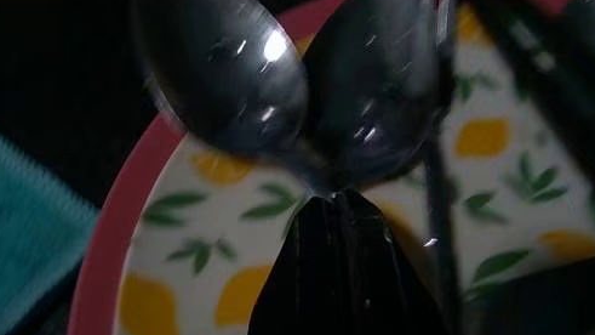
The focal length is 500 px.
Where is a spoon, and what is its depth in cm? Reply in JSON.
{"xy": [224, 67], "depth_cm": 12.6}
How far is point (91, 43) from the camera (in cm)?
18.2
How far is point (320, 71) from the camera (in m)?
0.132
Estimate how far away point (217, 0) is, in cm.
13.0
